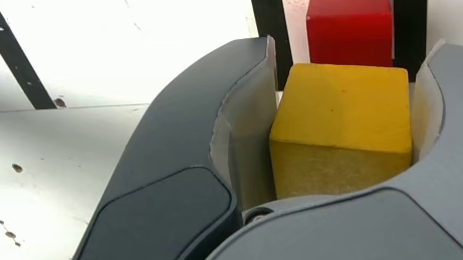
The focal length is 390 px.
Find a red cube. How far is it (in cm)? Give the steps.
Position in the image: (350, 19)
Endpoints: (306, 25), (392, 25)
Apparent span = 392 - 306 = 86 px
Actual span ≈ 4.0 cm
Distance = focal length · actual span / apparent span = 390 · 4.0 / 86 = 18.1 cm
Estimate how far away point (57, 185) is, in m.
0.352
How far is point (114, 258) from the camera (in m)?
0.062
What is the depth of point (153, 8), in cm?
24.1
